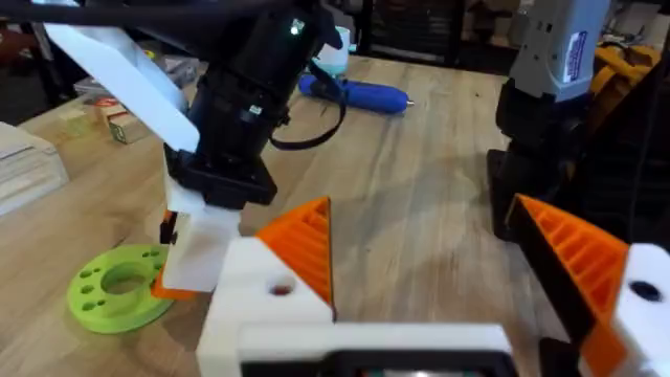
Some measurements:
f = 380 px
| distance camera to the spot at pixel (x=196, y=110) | 24.2 cm |
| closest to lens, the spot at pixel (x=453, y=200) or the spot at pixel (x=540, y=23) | The spot at pixel (x=540, y=23) |
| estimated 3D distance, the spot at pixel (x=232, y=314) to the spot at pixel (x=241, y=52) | 15.7 cm |
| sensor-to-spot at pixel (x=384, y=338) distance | 10.2 cm |
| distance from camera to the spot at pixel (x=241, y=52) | 21.9 cm |
